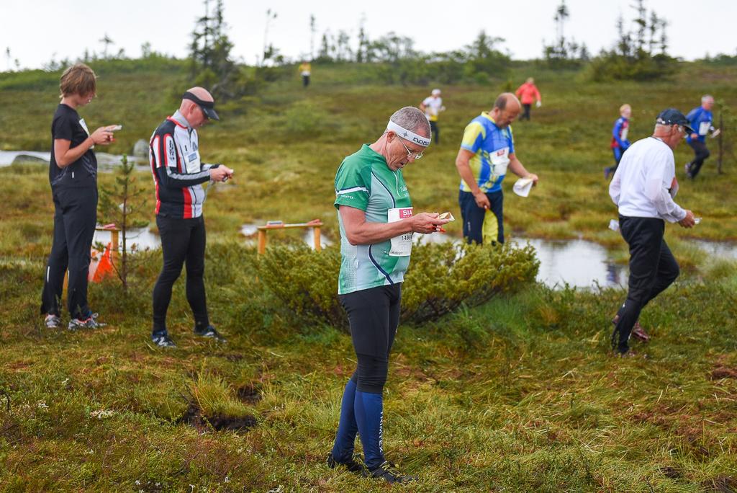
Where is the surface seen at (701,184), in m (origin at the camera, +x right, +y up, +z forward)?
(7.83, 1.46, 18.44)

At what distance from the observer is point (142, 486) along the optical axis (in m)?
3.39

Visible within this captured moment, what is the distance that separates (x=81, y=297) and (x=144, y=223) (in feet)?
6.10

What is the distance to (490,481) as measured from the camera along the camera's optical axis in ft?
12.2

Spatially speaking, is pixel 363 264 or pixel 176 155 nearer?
pixel 363 264

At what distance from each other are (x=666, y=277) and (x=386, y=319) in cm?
347

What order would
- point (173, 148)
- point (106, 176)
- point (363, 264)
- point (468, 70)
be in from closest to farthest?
point (363, 264) → point (173, 148) → point (106, 176) → point (468, 70)

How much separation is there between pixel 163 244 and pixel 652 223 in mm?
3759

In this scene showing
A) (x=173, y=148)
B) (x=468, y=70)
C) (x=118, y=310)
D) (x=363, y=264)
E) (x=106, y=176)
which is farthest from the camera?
(x=468, y=70)

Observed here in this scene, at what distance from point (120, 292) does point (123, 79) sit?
48.2 meters

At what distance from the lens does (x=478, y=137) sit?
7258 millimetres

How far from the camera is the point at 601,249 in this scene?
1184 centimetres

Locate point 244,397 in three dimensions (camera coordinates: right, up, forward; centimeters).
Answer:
(-84, -102, 530)

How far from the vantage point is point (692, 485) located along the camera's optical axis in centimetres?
389

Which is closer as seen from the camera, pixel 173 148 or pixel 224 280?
pixel 173 148

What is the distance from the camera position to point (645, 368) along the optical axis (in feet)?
19.5

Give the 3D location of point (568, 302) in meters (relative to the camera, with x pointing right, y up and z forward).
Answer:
(1.86, -0.52, 7.30)

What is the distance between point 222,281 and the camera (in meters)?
8.17

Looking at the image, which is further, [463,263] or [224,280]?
[224,280]

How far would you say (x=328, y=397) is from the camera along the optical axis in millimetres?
5070

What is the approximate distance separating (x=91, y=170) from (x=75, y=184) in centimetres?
20

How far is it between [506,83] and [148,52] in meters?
37.1

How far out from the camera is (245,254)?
8031 millimetres
